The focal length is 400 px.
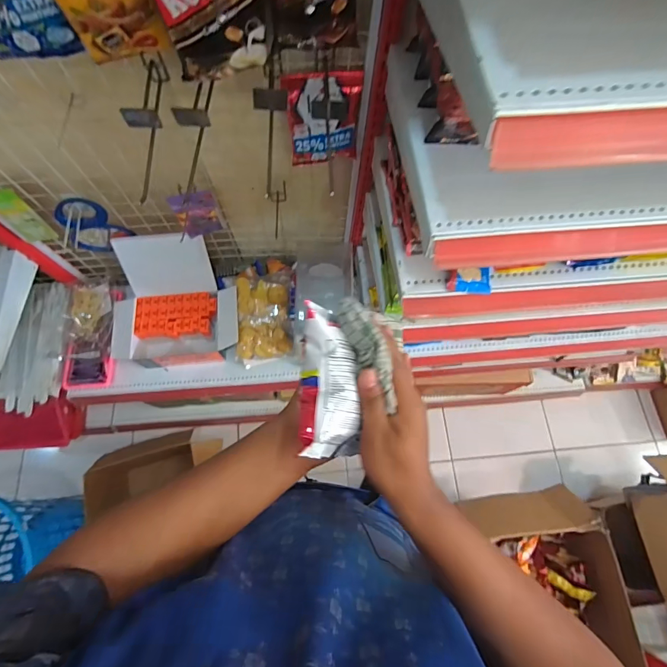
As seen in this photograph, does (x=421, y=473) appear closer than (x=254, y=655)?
No

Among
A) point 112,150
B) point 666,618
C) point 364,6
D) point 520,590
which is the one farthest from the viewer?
point 666,618

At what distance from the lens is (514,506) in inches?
42.89

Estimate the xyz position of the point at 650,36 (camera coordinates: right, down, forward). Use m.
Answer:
(0.308, -0.289, 0.372)

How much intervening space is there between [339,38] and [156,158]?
0.516m

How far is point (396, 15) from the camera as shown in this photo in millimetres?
522

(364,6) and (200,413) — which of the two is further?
(200,413)

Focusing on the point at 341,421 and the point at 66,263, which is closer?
the point at 341,421

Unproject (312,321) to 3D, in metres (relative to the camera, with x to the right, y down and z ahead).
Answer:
(-0.020, -0.013, 0.376)

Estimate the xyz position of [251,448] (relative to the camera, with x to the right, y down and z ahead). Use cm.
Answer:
(-8.4, 11.6, 41.9)

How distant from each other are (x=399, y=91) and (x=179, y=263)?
0.777m

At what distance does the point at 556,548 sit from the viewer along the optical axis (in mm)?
1036

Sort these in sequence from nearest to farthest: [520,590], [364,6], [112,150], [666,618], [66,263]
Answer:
[520,590] < [364,6] < [112,150] < [66,263] < [666,618]

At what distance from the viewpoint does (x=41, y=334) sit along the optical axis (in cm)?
115.0

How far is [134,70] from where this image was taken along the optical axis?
614mm

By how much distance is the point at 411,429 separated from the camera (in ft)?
1.233

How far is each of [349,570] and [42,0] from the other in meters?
0.753

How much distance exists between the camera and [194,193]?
2.925 ft

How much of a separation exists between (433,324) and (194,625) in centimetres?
65.0

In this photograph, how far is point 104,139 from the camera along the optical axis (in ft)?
2.429

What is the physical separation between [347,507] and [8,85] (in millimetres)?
826

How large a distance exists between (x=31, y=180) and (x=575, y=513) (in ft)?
4.706

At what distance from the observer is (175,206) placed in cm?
89.2
